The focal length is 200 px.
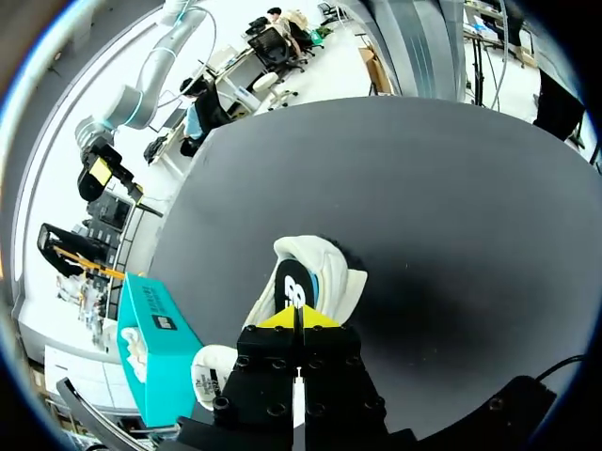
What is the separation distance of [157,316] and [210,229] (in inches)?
10.27

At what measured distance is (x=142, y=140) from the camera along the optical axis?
190.4 cm

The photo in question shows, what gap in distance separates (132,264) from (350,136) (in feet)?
10.706

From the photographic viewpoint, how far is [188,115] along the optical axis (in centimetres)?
146.1

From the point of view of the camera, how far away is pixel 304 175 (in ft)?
1.209

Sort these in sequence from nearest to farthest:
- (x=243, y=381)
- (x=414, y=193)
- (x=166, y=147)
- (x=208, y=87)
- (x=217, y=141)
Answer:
(x=243, y=381) < (x=414, y=193) < (x=217, y=141) < (x=208, y=87) < (x=166, y=147)

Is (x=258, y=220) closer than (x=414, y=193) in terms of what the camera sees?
No

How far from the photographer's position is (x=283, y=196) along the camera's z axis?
37.5 centimetres

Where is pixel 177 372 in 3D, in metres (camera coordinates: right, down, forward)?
(-0.246, 0.286, 0.265)

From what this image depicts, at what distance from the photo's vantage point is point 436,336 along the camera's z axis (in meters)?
0.168

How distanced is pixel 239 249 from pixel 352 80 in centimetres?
226.0

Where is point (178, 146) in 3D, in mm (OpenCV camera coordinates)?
(-1740, -1213, 2283)

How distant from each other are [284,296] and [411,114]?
38.5 centimetres

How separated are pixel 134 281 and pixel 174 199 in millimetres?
415

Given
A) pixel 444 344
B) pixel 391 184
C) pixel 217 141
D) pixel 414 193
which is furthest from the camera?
pixel 217 141

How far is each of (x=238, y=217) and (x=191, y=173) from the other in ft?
1.580

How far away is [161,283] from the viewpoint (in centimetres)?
53.2

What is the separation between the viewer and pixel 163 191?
2395 mm

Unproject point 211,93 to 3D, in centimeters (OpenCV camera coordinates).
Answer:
(-87.7, -136.2, 148.5)

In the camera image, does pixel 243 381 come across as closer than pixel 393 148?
Yes

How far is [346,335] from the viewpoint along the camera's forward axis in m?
0.075

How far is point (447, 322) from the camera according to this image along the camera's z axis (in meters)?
0.168

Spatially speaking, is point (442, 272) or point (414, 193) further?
point (414, 193)
